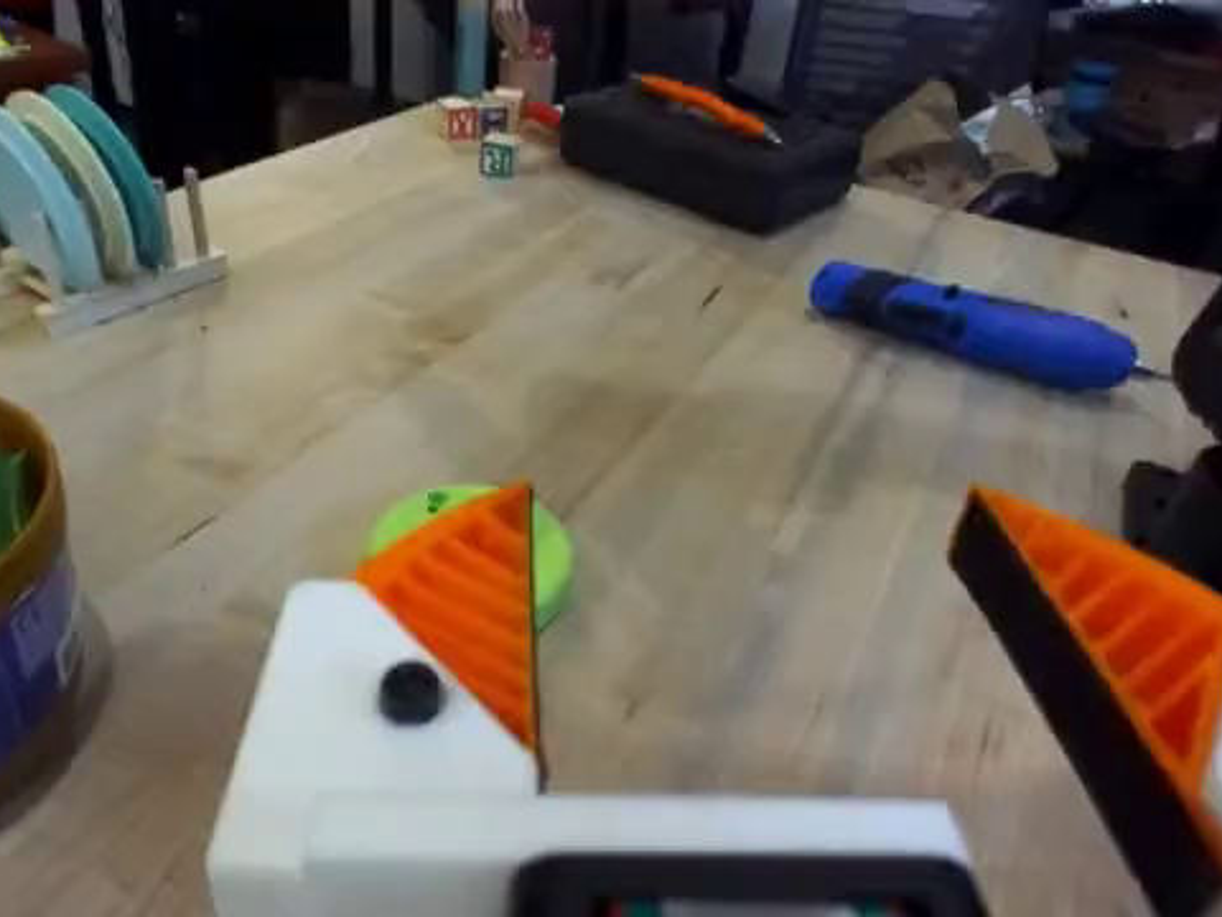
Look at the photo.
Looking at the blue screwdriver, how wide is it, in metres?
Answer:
0.048
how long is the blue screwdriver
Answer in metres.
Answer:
0.240
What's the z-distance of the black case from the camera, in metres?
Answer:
0.795
